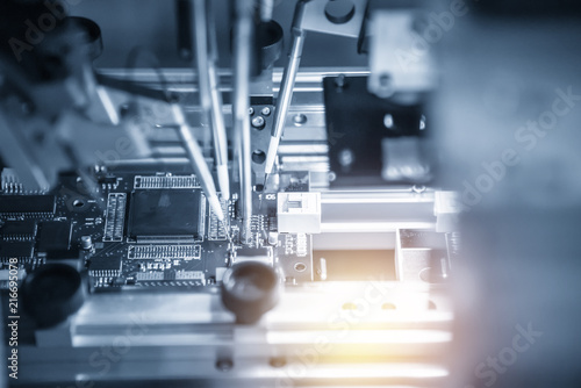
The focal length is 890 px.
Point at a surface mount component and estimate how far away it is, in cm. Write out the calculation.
Pixel: (166, 215)
Endpoints: (129, 215), (203, 214)
Span in pixels = √((203 − 129)² + (215 − 214)²) = 74 px
Actual span ≈ 2.2 cm
Distance from the camera = focal length × actual span ÷ span in pixels = 890 × 2.2 ÷ 74 = 26.5 cm
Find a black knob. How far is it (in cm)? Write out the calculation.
Pixel: (250, 291)
Endpoints: (236, 321), (266, 265)
Span in pixels = √((266 − 236)² + (321 − 265)²) = 64 px
Actual span ≈ 1.5 cm
Distance from the camera = focal length × actual span ÷ span in pixels = 890 × 1.5 ÷ 64 = 20.9 cm
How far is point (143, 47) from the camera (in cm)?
27.1
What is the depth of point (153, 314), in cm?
21.4
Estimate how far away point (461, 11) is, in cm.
20.8
